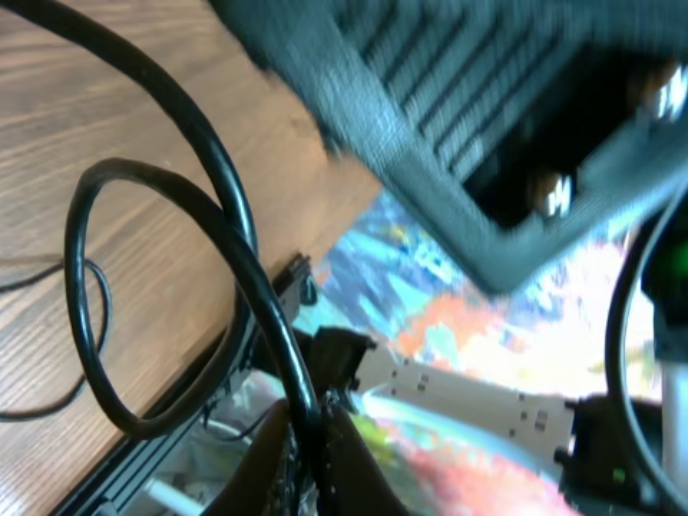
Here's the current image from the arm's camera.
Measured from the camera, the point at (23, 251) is 27.5 centimetres away.
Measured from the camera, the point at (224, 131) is 42.5 centimetres away.
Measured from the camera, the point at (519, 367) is 112.8 centimetres away.
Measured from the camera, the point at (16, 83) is 24.3 centimetres away.
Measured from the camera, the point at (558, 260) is 8.9 centimetres away.
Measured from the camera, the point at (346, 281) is 123.7 centimetres away.
